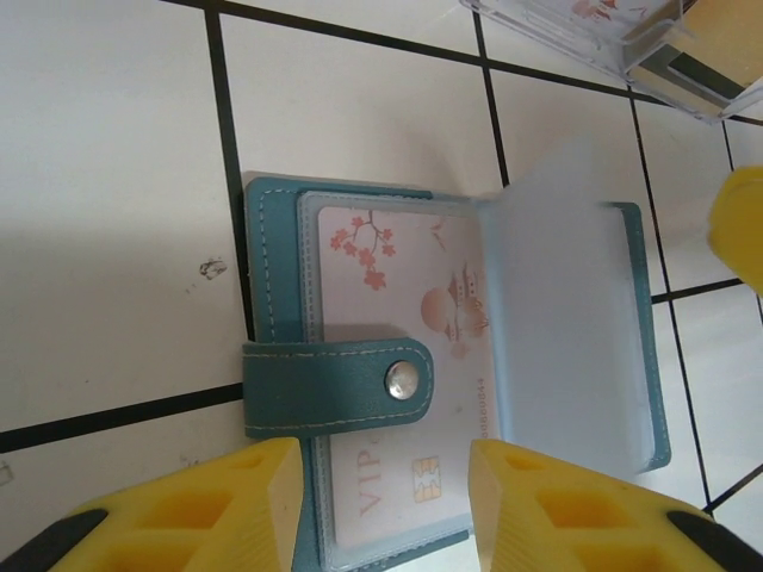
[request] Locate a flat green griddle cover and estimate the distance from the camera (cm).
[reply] flat green griddle cover not visible
[request] depth from camera for the blossom-printed card near (394, 274)
Report lengths in cm. Number only.
[reply] 12.9
